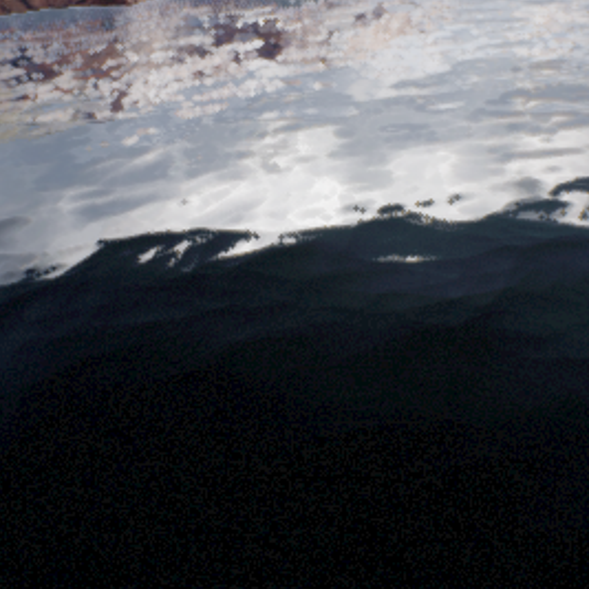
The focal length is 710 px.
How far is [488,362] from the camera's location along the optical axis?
25855mm

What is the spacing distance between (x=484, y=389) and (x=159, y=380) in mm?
11255

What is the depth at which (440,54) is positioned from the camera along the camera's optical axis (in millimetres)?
70745

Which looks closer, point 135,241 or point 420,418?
point 420,418

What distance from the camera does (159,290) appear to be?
31491mm

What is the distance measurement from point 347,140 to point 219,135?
31.4ft

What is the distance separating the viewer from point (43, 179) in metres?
44.6

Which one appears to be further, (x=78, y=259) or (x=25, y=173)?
(x=25, y=173)

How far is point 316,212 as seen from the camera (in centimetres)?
3784

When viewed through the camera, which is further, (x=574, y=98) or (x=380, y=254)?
(x=574, y=98)

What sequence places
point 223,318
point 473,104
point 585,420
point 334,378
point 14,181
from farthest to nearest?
point 473,104 > point 14,181 > point 223,318 > point 334,378 > point 585,420

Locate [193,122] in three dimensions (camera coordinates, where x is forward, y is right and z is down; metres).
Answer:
(53.99, -8.01, -13.56)

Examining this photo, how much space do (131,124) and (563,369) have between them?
132 feet

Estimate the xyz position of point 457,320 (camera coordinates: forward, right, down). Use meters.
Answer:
(28.14, 6.33, 0.92)

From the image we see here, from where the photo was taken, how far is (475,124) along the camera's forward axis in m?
49.6

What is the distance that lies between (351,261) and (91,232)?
14.2 metres

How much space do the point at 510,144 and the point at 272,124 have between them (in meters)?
17.4

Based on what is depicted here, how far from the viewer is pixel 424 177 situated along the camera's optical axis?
4136 cm

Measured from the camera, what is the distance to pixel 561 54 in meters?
67.6

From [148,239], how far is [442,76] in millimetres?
37867

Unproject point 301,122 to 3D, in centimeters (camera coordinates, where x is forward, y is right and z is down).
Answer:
(5232, 48, -1309)

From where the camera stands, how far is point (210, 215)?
38245 millimetres

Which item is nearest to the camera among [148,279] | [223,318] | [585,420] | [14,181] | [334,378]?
[585,420]
